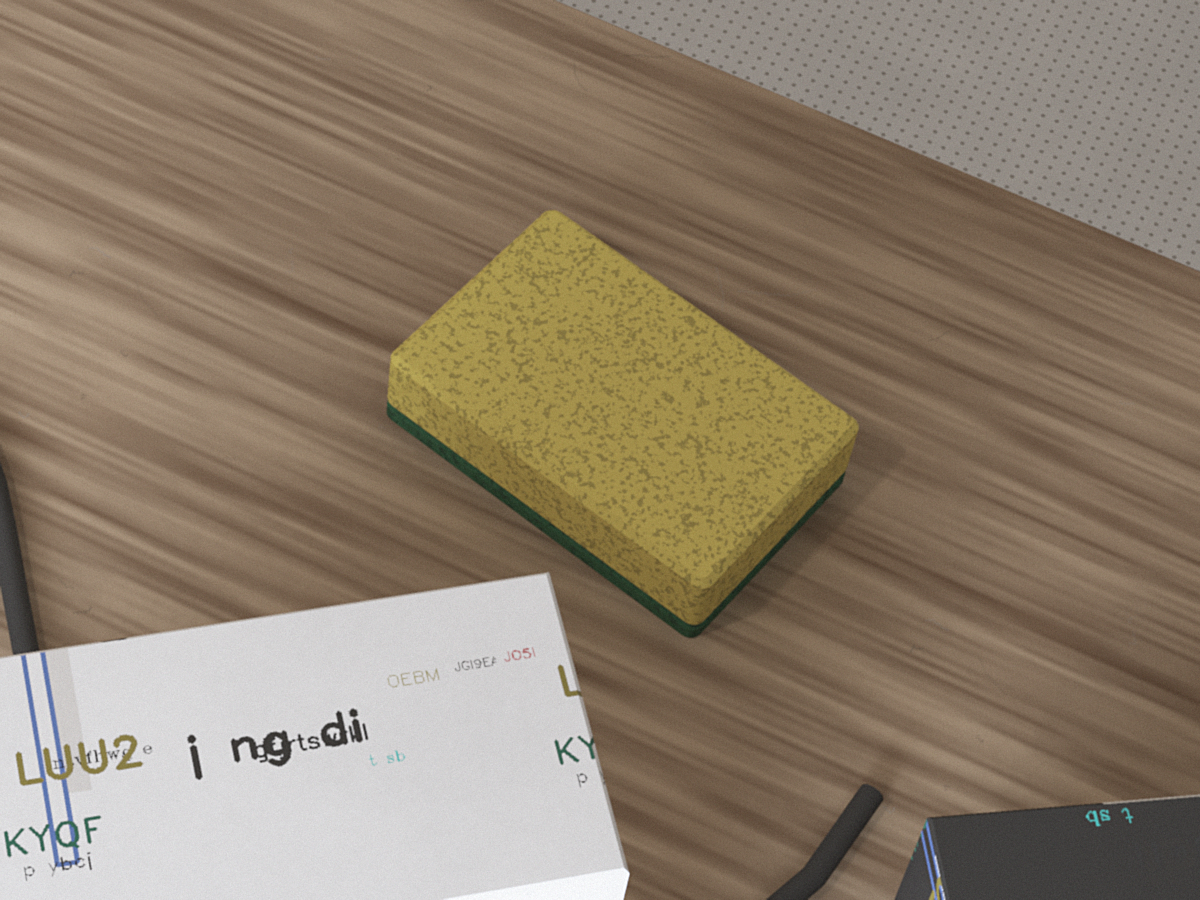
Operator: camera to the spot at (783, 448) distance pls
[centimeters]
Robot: Depth: 85.1 centimeters.
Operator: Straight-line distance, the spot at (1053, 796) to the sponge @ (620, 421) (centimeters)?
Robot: Approximately 14.9 centimeters.
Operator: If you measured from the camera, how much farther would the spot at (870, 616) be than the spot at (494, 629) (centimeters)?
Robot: Estimated 26.7 centimeters.
